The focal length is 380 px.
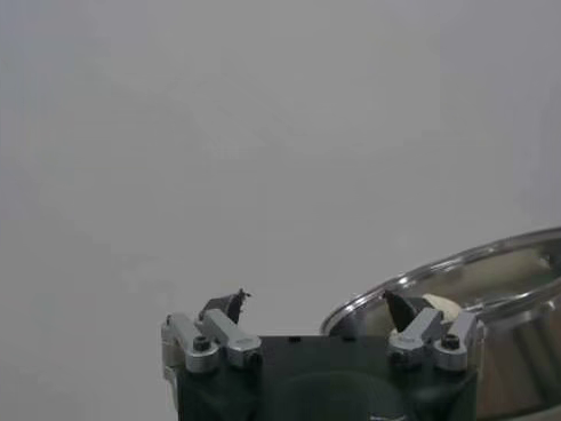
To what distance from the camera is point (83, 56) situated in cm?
74.0

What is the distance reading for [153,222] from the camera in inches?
28.26

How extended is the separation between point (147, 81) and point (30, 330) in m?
0.505

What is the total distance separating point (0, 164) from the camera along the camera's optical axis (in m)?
0.706

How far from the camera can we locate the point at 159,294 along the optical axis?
704mm

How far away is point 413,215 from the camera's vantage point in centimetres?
76.2

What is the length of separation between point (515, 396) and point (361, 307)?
0.710 ft

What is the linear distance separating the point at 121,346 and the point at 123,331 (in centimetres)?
2.7

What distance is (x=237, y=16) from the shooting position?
30.67 inches

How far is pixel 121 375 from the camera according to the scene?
68.6 centimetres

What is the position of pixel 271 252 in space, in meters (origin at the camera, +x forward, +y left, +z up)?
(0.725, 0.017, -0.080)

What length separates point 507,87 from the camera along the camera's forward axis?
2.769 ft

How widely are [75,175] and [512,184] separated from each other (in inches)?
35.52

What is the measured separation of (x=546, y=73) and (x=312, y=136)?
0.605m

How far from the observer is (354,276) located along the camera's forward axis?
0.730 m

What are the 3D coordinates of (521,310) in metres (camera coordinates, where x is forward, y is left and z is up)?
(0.249, -0.165, -0.069)

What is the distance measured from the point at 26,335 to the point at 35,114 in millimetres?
404

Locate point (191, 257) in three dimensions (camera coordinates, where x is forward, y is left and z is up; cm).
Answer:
(71.5, 16.7, -8.9)
